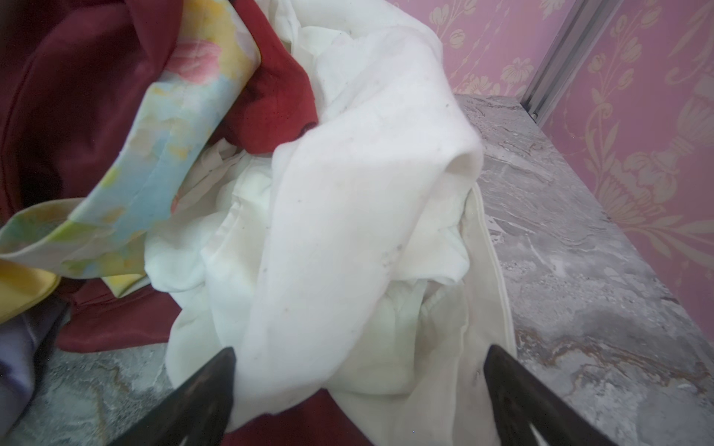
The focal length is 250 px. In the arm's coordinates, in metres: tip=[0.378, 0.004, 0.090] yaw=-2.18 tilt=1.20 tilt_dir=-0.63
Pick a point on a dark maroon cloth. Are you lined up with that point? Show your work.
Dark maroon cloth: pixel (77, 97)
Spot straight below the gripper: (349, 396)
Error right in the image ~ -0.122 m
Error up in the image ~ 0.083 m
Image right, in the arm's axes = (cos(yaw), sin(yaw)) = (cos(-2.18), sin(-2.18)) = (-0.572, -0.820)
Image up, in the arm's axes = (-sin(yaw), cos(yaw)) = (0.820, -0.572)
Move = error right * image right + error up * image up = -0.122 * (-0.572, -0.820) + 0.083 * (0.820, -0.572) = (0.138, 0.053) m
New position = tip + move = (0.378, 0.004) + (0.138, 0.053) = (0.516, 0.057) m
Distance to move = sqrt(0.138**2 + 0.053**2) = 0.148 m
Lined up (within 0.02 m)? 0.148 >= 0.02, so no
